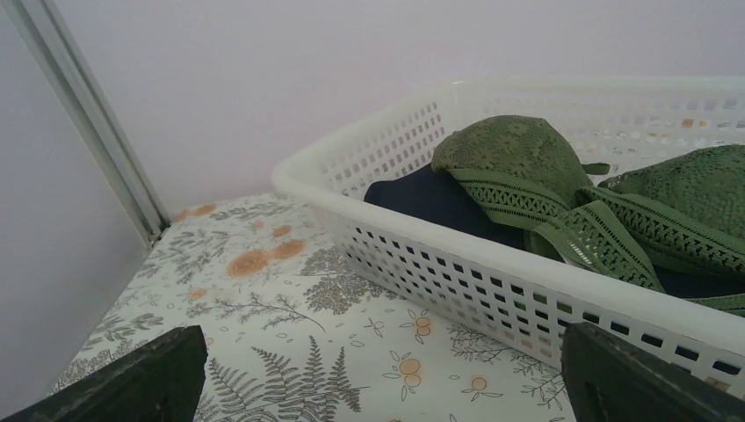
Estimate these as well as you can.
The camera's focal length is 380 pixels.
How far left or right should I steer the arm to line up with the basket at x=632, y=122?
21.0 centimetres to the right, approximately.

